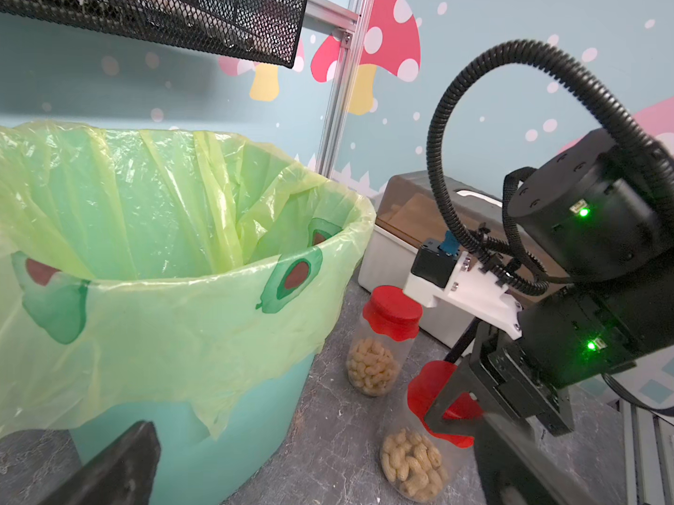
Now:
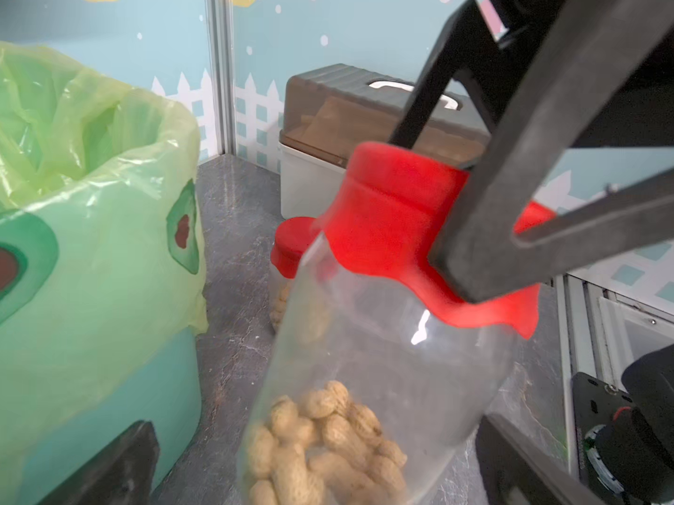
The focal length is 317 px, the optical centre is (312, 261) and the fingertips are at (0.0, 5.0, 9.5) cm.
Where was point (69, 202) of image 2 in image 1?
[331, 247]
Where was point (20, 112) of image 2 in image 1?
[237, 177]
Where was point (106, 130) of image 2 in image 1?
[295, 200]
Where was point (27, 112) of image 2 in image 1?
[240, 178]
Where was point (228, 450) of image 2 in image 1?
[304, 468]
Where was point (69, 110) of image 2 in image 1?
[279, 185]
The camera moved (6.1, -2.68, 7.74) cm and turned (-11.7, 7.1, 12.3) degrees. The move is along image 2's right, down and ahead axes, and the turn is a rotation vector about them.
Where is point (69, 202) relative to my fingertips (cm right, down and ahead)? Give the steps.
In image 1: (331, 247)
Lens distortion: small
With the camera's turn undone = (331, 247) rotated by (11.7, -7.1, -12.3) degrees = (281, 181)
Parallax in x = 281 − 69 = 212 px
Pixels from centre = 281 − 312 = -31 px
Depth = (focal length × move right − pixels from centre × move ahead) ÷ parallax = (317 × 6.1 − (-31) × 7.74) ÷ 212 = (1933.7 − (-239.94)) ÷ 212 = 2173.64 ÷ 212 = 10.3 cm
Right of the camera = (x − centre x) × depth ÷ focal length = (69 − 312) × 10.3 ÷ 317 = -7.9 cm
Down from the camera = (y − centre y) × depth ÷ focal length = (202 − 261) × 10.3 ÷ 317 = -1.9 cm
Offset = (right, down, depth) − fingertips = (-7.9, -1.9, 10.3) − (0.0, 5.0, 9.5) = (-7.9, -6.9, 0.8) cm
Between the fingers? no
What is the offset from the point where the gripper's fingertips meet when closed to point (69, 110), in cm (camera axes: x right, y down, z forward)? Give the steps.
In image 1: (279, 185)
Lens distortion: small
With the camera's turn undone = (279, 185) rotated by (11.7, -7.1, -12.3) degrees = (210, 124)
Parallax in x = 210 − 69 = 141 px
Pixels from centre = 210 − 312 = -102 px
Depth = (focal length × move right − pixels from centre × move ahead) ÷ parallax = (317 × 6.1 − (-102) × 7.74) ÷ 141 = (1933.7 − (-789.48)) ÷ 141 = 2723.18 ÷ 141 = 19.3 cm
Right of the camera ≈ -14.9 cm
Down from the camera ≈ -8.7 cm
Offset = (right, down, depth) − fingertips = (-14.9, -8.7, 19.3) − (0.0, 5.0, 9.5) = (-14.9, -13.7, 9.8) cm
Between the fingers? no
